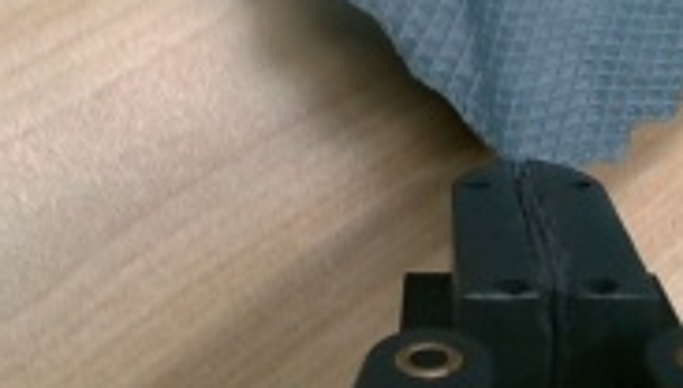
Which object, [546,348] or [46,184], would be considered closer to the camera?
[546,348]

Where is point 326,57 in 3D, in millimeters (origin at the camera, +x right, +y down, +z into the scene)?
(-2, -22, 130)

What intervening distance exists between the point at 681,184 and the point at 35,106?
101mm

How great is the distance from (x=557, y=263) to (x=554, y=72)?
6.1cm

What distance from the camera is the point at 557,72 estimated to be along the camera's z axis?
0.13 meters

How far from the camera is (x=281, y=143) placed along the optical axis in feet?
0.41

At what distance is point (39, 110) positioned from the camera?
0.402 feet

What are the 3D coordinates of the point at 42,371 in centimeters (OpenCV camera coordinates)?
(-3.8, 2.3, 11.1)

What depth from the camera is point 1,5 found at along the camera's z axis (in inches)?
5.00

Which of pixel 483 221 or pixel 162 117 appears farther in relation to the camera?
pixel 162 117

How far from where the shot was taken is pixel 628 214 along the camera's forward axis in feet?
0.42

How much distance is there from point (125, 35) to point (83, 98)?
12 millimetres

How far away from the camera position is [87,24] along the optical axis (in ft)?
0.42

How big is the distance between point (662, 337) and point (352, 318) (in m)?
0.05

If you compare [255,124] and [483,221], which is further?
[255,124]

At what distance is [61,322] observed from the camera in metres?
0.11

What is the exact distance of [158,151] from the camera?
122 mm

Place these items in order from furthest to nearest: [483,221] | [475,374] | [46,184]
[46,184], [483,221], [475,374]

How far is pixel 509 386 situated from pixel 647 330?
0.56 inches

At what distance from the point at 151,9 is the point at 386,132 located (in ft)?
0.14

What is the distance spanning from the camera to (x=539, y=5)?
13.7 centimetres

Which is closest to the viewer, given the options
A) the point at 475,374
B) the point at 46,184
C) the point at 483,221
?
the point at 475,374

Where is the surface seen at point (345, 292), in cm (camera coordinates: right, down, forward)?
(0.1, 1.4, 11.8)
